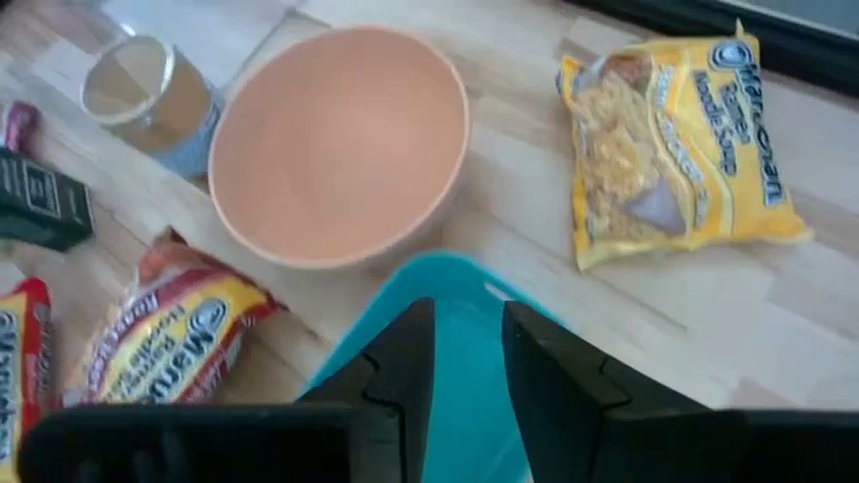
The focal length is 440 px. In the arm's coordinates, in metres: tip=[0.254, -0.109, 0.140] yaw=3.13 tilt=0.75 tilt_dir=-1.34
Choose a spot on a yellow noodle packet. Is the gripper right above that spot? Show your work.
Yellow noodle packet: pixel (681, 189)
Going straight down, the gripper lands at: (506, 369)
Error right in the picture ≈ 0.097 m
Error up in the picture ≈ 0.085 m
Picture right, in the arm's axes = (cos(yaw), sin(yaw)) = (cos(3.13), sin(3.13)) = (-1.000, 0.012)
Picture up, in the arm's axes = (-sin(yaw), cos(yaw)) = (-0.012, -1.000)
Move = error right × picture right + error up × picture up = 0.097 × (-1.000, 0.012) + 0.085 × (-0.012, -1.000) = (-0.098, -0.084) m
New position = tip + move = (0.254, -0.109) + (-0.098, -0.084) = (0.156, -0.193) m
Length of the move = √((-0.098)² + (-0.084)²) = 0.129 m
Lined up (within 0.02 m)? 0.129 ≥ 0.02, so no
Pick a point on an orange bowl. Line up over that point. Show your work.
Orange bowl: pixel (341, 141)
Going straight down, the gripper lands at: (506, 369)
Error right in the picture ≈ -0.103 m
Error up in the picture ≈ 0.152 m
Picture right, in the arm's axes = (cos(yaw), sin(yaw)) = (cos(3.13), sin(3.13)) = (-1.000, 0.012)
Picture up, in the arm's axes = (-sin(yaw), cos(yaw)) = (-0.012, -1.000)
Move = error right × picture right + error up × picture up = -0.103 × (-1.000, 0.012) + 0.152 × (-0.012, -1.000) = (0.101, -0.153) m
New position = tip + move = (0.254, -0.109) + (0.101, -0.153) = (0.355, -0.262) m
Length of the move = √(0.101² + (-0.153)²) = 0.183 m
Lined up to begin with (within 0.02 m)? 0.183 ≥ 0.02, so no
